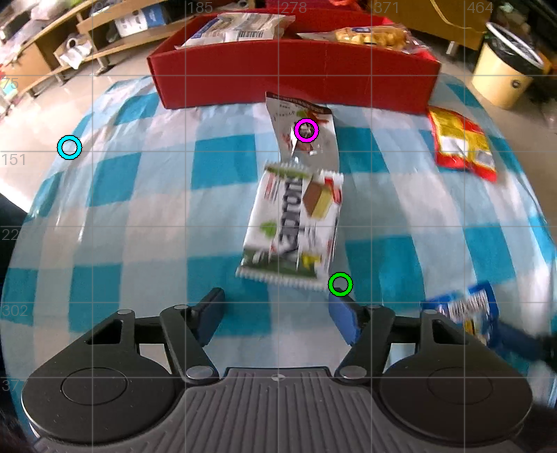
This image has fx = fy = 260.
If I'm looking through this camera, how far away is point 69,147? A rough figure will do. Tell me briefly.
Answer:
I'd estimate 23 centimetres.
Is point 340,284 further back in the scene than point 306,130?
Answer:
Nope
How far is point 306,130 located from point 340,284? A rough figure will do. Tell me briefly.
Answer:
About 12 centimetres.
